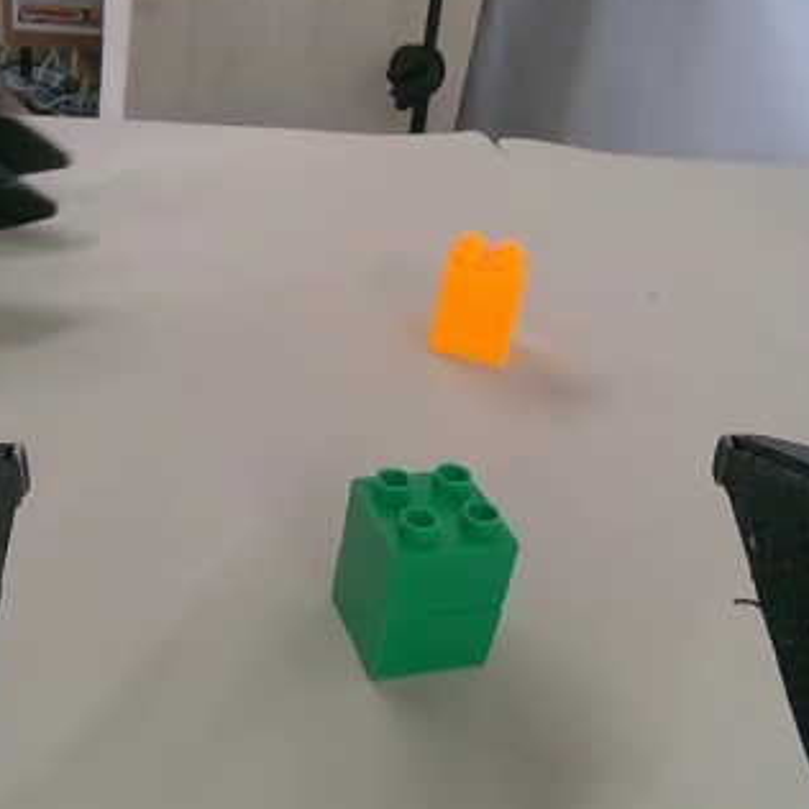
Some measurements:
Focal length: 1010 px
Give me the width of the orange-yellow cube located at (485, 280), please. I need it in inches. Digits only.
1.2
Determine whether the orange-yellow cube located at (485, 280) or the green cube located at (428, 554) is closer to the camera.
green cube
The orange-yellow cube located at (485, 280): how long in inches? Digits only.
1.8
